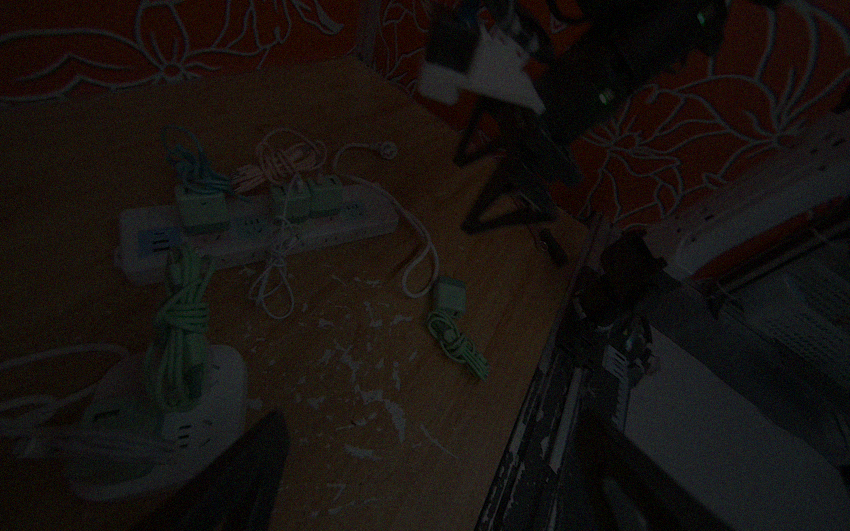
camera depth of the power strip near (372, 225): 0.423 m.
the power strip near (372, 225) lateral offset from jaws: Left: 0.079 m.
